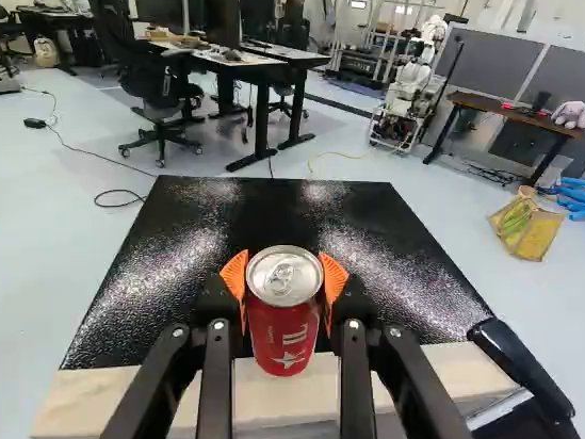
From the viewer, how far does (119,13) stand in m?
1.408

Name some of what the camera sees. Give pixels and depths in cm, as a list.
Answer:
- red can (270, 353): 19.1 cm

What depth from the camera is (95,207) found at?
150.7cm

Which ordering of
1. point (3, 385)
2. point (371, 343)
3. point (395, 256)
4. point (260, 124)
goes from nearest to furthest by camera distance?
point (371, 343), point (395, 256), point (3, 385), point (260, 124)

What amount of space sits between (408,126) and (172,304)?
2.989 metres

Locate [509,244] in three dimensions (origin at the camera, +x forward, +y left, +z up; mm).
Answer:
(1746, -1467, -170)

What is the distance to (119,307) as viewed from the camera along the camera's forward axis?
273 millimetres

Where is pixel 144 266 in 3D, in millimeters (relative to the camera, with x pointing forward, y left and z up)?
(318, 189, -61)

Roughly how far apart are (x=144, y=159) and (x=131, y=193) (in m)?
0.497

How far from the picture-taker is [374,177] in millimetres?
2367

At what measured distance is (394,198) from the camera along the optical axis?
0.512 metres

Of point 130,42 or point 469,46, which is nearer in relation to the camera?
point 130,42

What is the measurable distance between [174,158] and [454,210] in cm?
233.9

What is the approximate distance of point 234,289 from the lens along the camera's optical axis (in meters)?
0.149

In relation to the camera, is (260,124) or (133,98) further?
(133,98)

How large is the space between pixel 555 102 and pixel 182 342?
3667mm

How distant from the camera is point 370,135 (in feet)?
9.543

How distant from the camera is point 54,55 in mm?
3778
